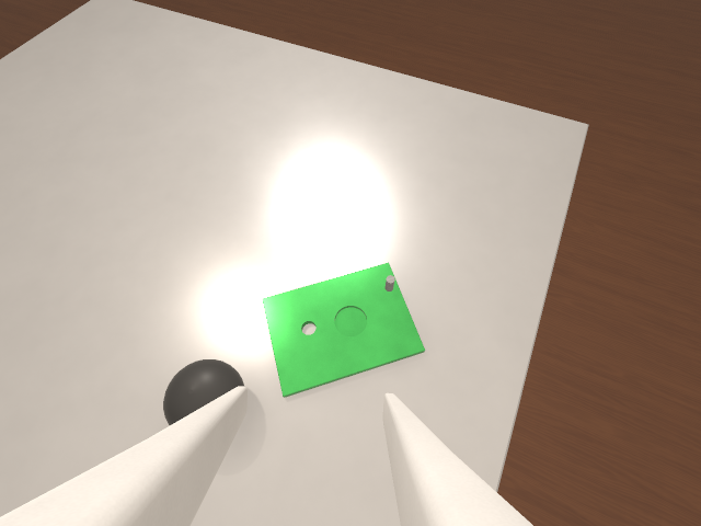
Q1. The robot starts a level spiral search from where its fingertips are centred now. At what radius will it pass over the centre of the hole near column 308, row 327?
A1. around 10.5 centimetres

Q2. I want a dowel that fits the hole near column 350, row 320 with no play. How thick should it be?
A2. around 3.4 centimetres

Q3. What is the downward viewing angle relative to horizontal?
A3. around 61 degrees

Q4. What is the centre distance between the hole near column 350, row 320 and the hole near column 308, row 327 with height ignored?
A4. around 4.4 centimetres

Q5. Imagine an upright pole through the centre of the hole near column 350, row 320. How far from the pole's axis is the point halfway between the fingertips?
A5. around 10.8 centimetres

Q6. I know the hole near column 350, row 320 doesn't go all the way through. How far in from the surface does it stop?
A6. around 0.5 centimetres

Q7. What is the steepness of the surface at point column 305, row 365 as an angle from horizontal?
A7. around 0 degrees

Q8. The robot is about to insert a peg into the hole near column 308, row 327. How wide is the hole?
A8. around 1.5 centimetres

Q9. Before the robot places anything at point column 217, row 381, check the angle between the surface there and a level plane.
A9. around 37 degrees

